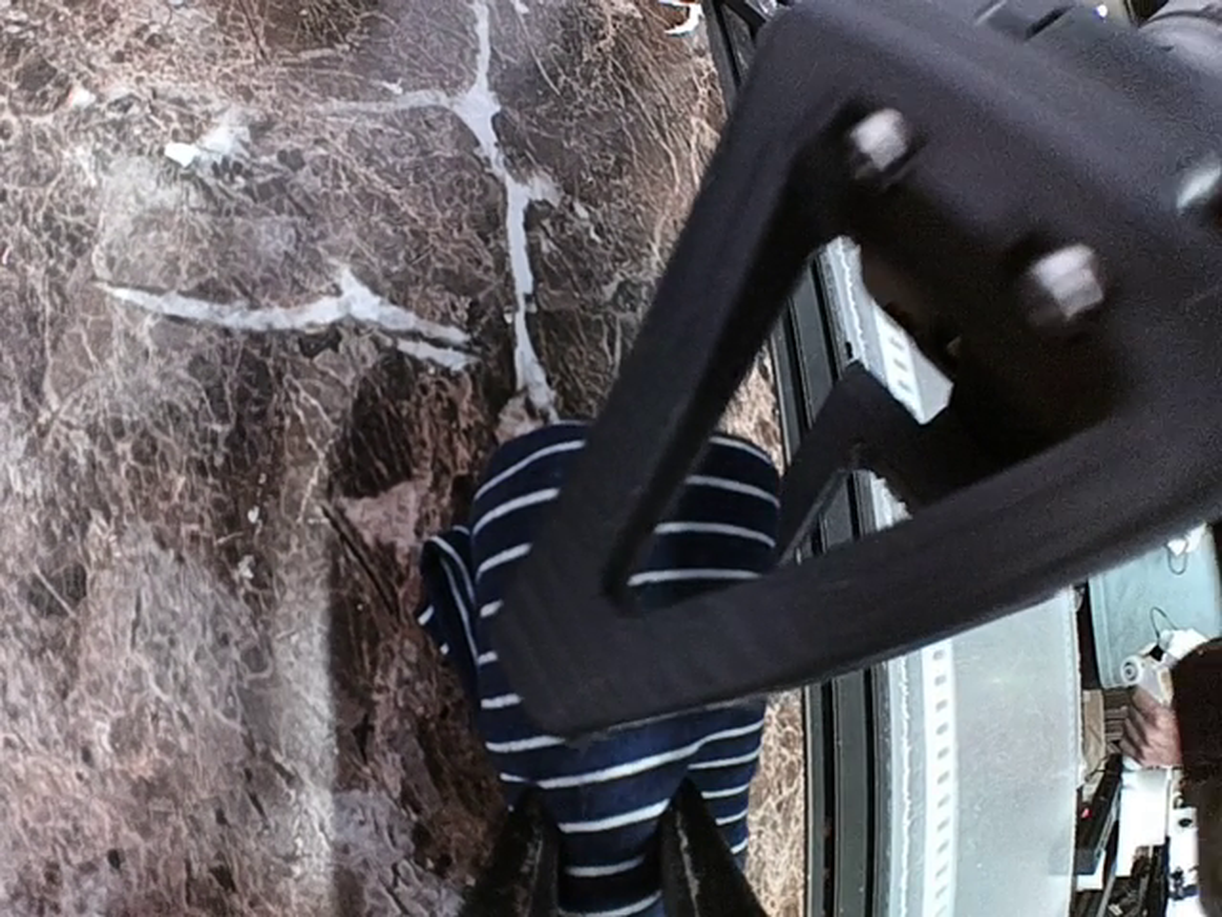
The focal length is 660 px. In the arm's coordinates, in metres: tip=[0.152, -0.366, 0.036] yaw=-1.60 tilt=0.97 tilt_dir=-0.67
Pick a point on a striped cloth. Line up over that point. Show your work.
Striped cloth: at (608, 788)
Going straight down, the gripper lands at: (516, 784)
Offset right in the image: about -0.014 m (measured parallel to the ground, though from here the point appears right of the landing spot)
Offset up in the image: about 0.008 m
Image right, in the arm's axes = (cos(yaw), sin(yaw)) = (cos(-1.60), sin(-1.60)) = (-0.029, -1.000)
Image up, in the arm's axes = (-sin(yaw), cos(yaw)) = (1.000, -0.029)
Move = offset right * image right + offset up * image up = -0.014 * (-0.029, -1.000) + 0.008 * (1.000, -0.029) = (0.008, 0.014) m
New position = tip + move = (0.152, -0.366) + (0.008, 0.014) = (0.160, -0.352) m
Length of the move = sqrt(0.008^2 + 0.014^2) = 0.016 m
Lined up before the move (within 0.02 m)? 0.016 < 0.02, so yes
